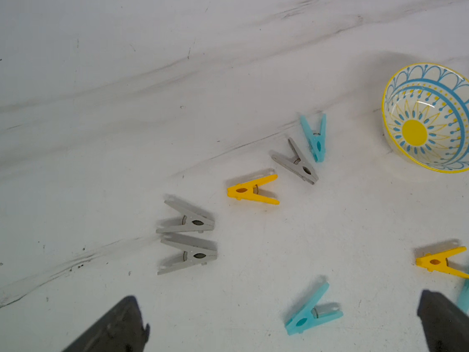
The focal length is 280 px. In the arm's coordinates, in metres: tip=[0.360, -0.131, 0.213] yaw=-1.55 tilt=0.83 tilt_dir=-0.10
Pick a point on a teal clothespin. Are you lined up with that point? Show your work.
Teal clothespin: at (315, 137)
Spot straight below the gripper: (248, 273)
Gap right in the picture ≈ 0.074 m
Gap up in the picture ≈ 0.134 m
Picture right, in the arm's axes = (cos(yaw), sin(yaw)) = (cos(-1.55), sin(-1.55)) = (0.021, -1.000)
Picture up, in the arm's axes = (-sin(yaw), cos(yaw)) = (1.000, 0.021)
Move = gap right × picture right + gap up × picture up = 0.074 × (0.021, -1.000) + 0.134 × (1.000, 0.021) = (0.136, -0.071) m
New position = tip + move = (0.360, -0.131) + (0.136, -0.071) = (0.496, -0.202) m
Distance to move = √(0.136² + (-0.071)²) = 0.153 m
Lined up (within 0.02 m)? 0.153 ≥ 0.02, so no
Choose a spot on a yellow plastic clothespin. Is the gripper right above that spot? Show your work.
Yellow plastic clothespin: at (242, 192)
Spot straight below the gripper: (248, 273)
Gap right in the picture ≈ -0.008 m
Gap up in the picture ≈ 0.075 m
Picture right, in the arm's axes = (cos(yaw), sin(yaw)) = (cos(-1.55), sin(-1.55)) = (0.021, -1.000)
Picture up, in the arm's axes = (-sin(yaw), cos(yaw)) = (1.000, 0.021)
Move = gap right × picture right + gap up × picture up = -0.008 × (0.021, -1.000) + 0.075 × (1.000, 0.021) = (0.075, 0.010) m
New position = tip + move = (0.360, -0.131) + (0.075, 0.010) = (0.435, -0.121) m
Distance to move = √(0.075² + 0.010²) = 0.076 m
Lined up (within 0.02 m)? 0.076 ≥ 0.02, so no
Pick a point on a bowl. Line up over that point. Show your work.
Bowl: at (438, 122)
Spot straight below the gripper: (248, 273)
Gap right in the picture ≈ 0.224 m
Gap up in the picture ≈ 0.157 m
Picture right, in the arm's axes = (cos(yaw), sin(yaw)) = (cos(-1.55), sin(-1.55)) = (0.021, -1.000)
Picture up, in the arm's axes = (-sin(yaw), cos(yaw)) = (1.000, 0.021)
Move = gap right × picture right + gap up × picture up = 0.224 × (0.021, -1.000) + 0.157 × (1.000, 0.021) = (0.162, -0.221) m
New position = tip + move = (0.360, -0.131) + (0.162, -0.221) = (0.522, -0.352) m
Distance to move = √(0.162² + (-0.221)²) = 0.274 m
Lined up before moving (within 0.02 m)? 0.274 ≥ 0.02, so no
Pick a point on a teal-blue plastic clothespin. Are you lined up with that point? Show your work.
Teal-blue plastic clothespin: at (304, 319)
Spot straight below the gripper: (248, 273)
Gap right in the picture ≈ 0.054 m
Gap up in the picture ≈ -0.038 m
Picture right, in the arm's axes = (cos(yaw), sin(yaw)) = (cos(-1.55), sin(-1.55)) = (0.021, -1.000)
Picture up, in the arm's axes = (-sin(yaw), cos(yaw)) = (1.000, 0.021)
Move = gap right × picture right + gap up × picture up = 0.054 × (0.021, -1.000) + (-0.038) × (1.000, 0.021) = (-0.037, -0.055) m
New position = tip + move = (0.360, -0.131) + (-0.037, -0.055) = (0.323, -0.186) m
Distance to move = √((-0.037)² + (-0.055)²) = 0.066 m
Lined up (within 0.02 m)? 0.066 ≥ 0.02, so no
